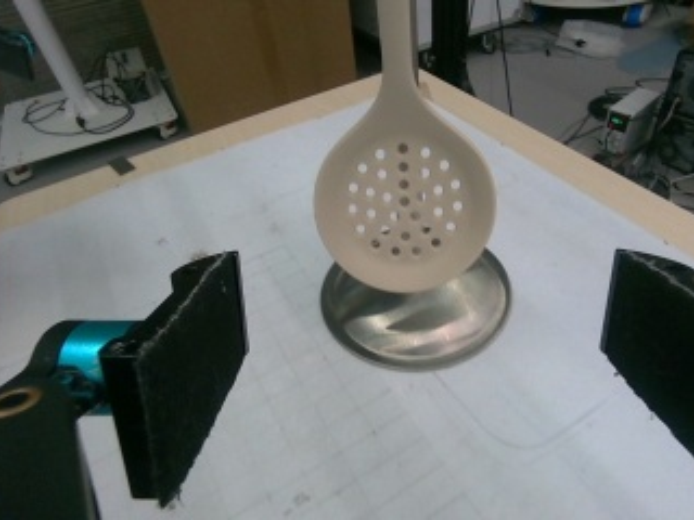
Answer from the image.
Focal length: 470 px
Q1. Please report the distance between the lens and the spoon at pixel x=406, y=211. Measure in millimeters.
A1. 291 millimetres

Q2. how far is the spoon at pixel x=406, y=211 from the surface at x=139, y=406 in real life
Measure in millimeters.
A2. 241 millimetres

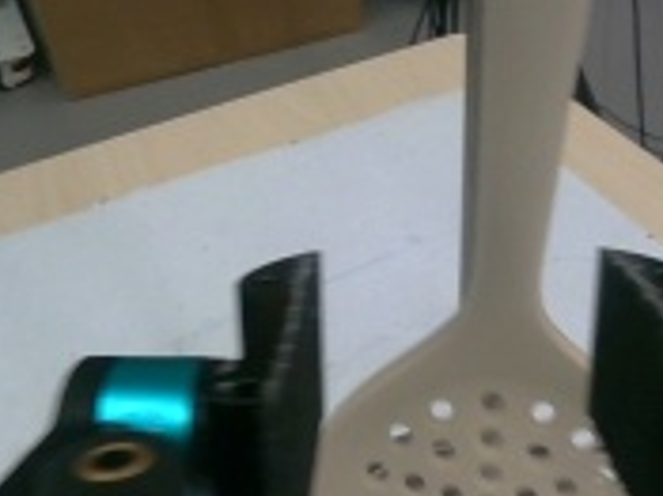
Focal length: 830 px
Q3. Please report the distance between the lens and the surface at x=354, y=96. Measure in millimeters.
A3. 603 millimetres

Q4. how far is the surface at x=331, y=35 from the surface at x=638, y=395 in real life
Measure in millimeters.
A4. 1997 millimetres

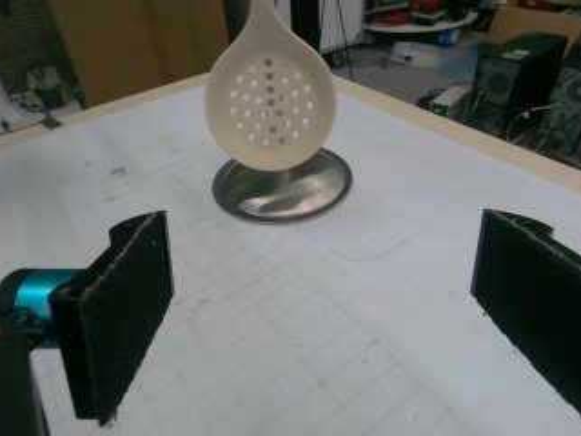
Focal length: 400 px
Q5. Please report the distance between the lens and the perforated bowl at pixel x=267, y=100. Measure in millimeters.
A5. 352 millimetres

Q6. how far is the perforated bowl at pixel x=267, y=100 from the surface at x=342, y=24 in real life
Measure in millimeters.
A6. 2315 millimetres

